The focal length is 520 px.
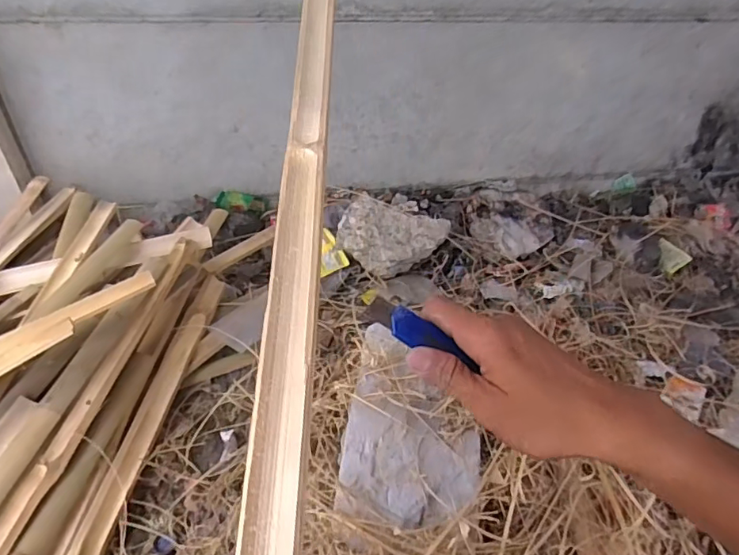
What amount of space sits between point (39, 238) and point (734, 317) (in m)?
1.402

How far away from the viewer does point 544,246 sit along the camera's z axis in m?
1.218

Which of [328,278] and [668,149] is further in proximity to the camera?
[668,149]

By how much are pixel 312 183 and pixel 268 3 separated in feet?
2.275

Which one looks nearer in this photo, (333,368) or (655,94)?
(333,368)

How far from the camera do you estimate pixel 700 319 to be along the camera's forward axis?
1.083 metres

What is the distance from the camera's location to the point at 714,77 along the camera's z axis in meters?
1.196

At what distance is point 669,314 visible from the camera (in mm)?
1079

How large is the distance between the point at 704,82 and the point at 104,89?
4.221 feet

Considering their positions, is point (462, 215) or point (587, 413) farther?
point (462, 215)

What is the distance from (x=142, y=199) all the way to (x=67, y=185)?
146 millimetres

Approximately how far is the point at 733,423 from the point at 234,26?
112.6 centimetres

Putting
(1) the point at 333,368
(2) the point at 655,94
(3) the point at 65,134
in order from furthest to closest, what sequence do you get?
(2) the point at 655,94
(3) the point at 65,134
(1) the point at 333,368

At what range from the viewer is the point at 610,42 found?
1.092m

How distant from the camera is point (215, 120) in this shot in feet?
3.525

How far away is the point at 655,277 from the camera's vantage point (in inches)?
45.55

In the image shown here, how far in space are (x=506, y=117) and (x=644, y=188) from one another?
0.445 metres

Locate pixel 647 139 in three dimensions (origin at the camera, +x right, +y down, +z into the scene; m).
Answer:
(0.679, -0.338, 1.282)

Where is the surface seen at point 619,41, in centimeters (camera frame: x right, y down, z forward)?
(52.3, -49.4, 110.0)

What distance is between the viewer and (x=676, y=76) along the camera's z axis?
1190 millimetres

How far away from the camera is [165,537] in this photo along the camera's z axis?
718 mm

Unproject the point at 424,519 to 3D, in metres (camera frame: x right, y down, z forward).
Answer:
(0.074, 0.327, 0.709)

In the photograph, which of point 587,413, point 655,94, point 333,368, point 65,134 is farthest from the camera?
point 655,94
